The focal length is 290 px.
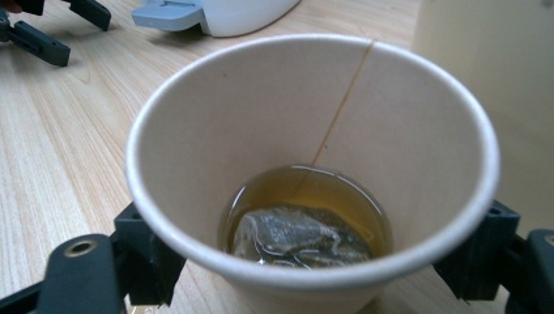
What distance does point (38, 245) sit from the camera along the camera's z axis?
13.8 cm

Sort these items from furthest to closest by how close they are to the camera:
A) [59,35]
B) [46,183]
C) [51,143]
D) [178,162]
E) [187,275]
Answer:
[59,35] > [51,143] > [46,183] > [187,275] > [178,162]

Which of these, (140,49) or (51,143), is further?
(140,49)

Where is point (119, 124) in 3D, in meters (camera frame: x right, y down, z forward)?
(-0.112, -0.023, 0.201)

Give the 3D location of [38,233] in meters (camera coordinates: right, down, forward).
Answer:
(-0.121, 0.039, 0.143)

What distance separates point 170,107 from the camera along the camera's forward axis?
0.209 ft

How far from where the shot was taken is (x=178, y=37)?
0.976 ft

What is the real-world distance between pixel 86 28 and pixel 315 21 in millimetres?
273

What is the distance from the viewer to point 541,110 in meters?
0.08

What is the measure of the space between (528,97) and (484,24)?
0.03 metres

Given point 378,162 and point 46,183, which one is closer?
point 378,162

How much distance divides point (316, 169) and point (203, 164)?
3.9cm

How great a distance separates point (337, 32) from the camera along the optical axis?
276mm

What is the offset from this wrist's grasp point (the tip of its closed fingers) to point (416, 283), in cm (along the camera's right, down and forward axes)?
(4.7, 4.4, 0.1)

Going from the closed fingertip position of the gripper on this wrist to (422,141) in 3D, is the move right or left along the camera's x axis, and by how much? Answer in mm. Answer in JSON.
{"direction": "right", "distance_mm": 26}

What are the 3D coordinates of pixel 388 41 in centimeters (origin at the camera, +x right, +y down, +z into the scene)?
(10.1, -10.4, 25.6)

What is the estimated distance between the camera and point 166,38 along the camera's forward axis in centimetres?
29.9

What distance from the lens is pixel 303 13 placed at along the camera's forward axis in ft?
1.03

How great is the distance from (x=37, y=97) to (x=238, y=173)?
248 mm

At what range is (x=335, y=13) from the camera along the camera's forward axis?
0.31 metres

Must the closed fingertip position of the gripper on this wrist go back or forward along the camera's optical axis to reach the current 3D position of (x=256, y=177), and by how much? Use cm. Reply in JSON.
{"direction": "back", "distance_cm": 1.9}

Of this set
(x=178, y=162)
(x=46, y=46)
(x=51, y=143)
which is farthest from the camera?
(x=46, y=46)

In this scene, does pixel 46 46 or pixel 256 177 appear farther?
pixel 46 46

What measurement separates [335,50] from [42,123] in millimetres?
234

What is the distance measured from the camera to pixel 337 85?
0.08m

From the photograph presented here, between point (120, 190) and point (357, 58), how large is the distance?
14.5 cm

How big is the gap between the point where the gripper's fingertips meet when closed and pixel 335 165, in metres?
0.02
